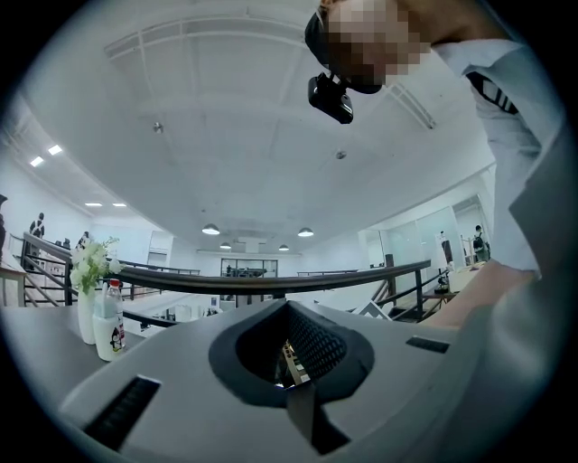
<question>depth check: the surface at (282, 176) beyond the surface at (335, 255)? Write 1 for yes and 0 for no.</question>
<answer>0</answer>
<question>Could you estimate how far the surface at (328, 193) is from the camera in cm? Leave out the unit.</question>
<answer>424</answer>
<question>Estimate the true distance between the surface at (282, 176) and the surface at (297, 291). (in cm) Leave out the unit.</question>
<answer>345</answer>
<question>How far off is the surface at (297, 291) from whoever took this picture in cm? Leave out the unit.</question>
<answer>63</answer>
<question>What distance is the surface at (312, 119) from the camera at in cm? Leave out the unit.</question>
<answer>206</answer>
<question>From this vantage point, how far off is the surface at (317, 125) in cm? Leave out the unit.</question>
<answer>216</answer>
